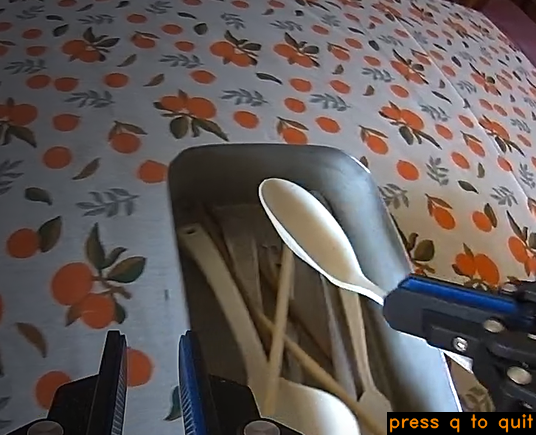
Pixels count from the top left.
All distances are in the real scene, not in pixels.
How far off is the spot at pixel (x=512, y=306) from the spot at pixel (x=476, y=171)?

around 10.8 inches

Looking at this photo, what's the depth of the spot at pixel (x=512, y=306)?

around 6.2 inches

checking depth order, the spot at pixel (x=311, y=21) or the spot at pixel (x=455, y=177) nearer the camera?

the spot at pixel (x=455, y=177)

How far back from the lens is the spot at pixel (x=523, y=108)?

around 20.8 inches

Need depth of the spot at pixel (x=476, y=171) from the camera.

around 15.7 inches

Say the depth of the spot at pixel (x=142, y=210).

around 10.8 inches

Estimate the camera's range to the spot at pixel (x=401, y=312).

around 6.9 inches

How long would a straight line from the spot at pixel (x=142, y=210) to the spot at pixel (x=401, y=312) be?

around 6.7 inches

